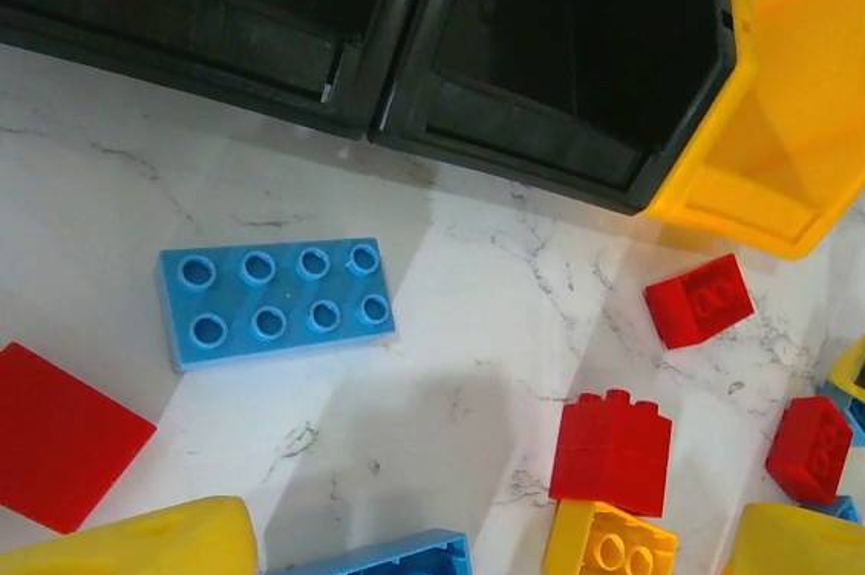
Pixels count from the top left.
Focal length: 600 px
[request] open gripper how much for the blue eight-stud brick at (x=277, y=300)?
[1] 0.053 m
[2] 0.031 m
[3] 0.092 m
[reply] 2
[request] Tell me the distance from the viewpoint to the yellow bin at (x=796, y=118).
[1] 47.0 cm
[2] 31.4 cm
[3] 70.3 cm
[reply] 2
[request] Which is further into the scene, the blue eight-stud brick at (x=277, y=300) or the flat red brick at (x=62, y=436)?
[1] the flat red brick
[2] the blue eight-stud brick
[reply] 2
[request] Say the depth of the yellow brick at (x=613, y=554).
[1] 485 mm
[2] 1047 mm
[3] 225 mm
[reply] 3
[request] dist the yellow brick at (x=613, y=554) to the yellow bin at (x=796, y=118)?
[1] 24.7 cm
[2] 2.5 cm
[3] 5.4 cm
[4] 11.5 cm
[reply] 1
